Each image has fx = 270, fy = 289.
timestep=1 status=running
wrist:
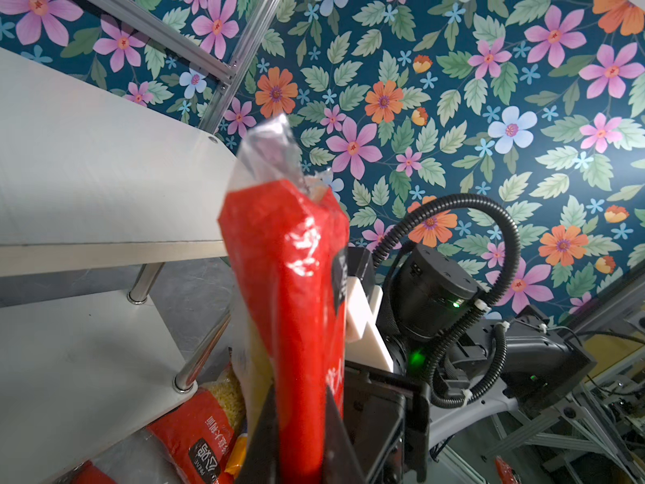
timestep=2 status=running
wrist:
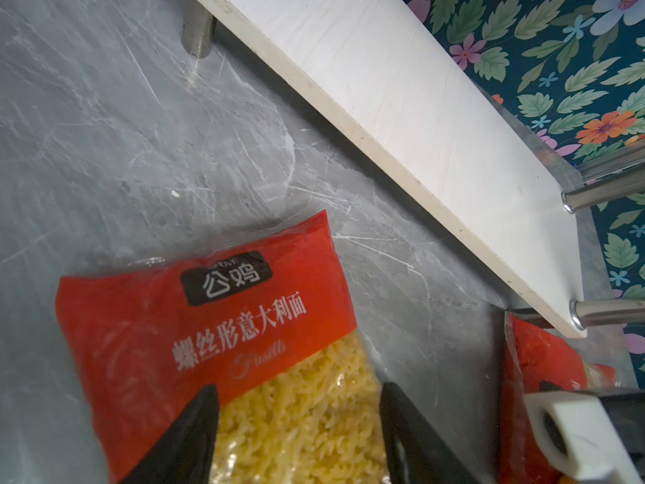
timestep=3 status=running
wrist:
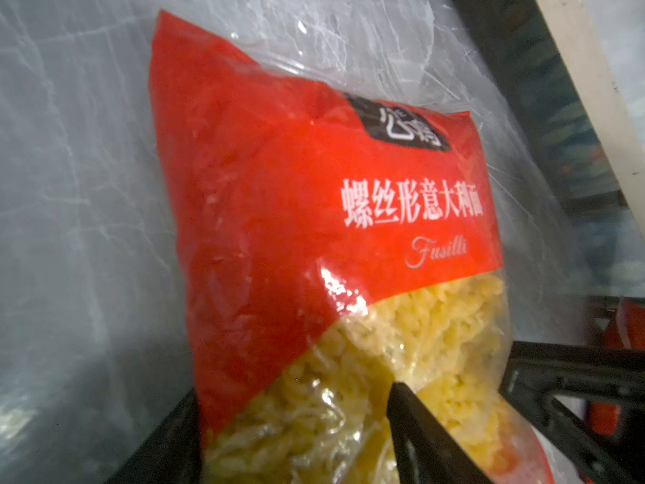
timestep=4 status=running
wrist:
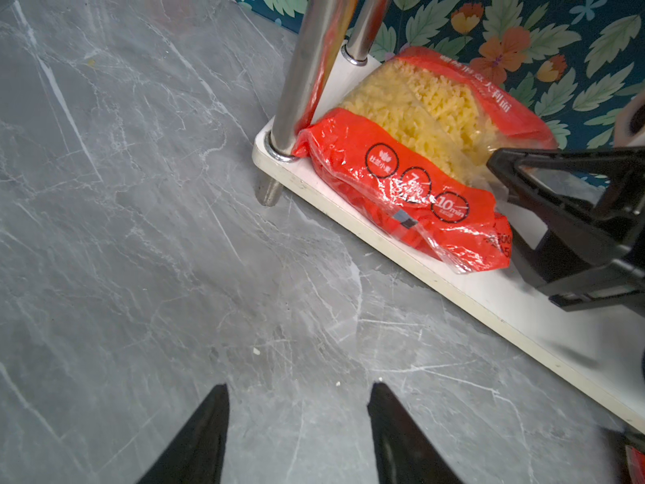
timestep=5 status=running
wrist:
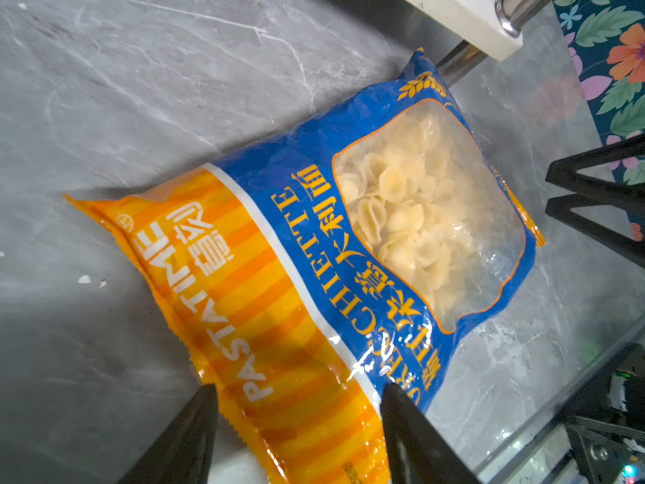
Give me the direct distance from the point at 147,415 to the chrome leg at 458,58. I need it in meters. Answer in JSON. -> {"result_m": 0.332}
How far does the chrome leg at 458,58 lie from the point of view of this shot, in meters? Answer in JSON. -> {"result_m": 0.252}
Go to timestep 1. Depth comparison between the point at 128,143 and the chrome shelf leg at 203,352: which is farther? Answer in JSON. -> {"result": "chrome shelf leg at 203,352"}
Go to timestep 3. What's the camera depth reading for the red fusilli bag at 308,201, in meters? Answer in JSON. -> {"result_m": 0.075}
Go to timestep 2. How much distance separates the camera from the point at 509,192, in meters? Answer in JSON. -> {"result_m": 0.314}
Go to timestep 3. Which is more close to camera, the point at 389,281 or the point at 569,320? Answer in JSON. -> {"result": "point at 389,281"}
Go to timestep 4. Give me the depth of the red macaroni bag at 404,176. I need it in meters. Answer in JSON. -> {"result_m": 0.180}
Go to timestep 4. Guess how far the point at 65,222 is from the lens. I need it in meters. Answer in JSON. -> {"result_m": 0.183}
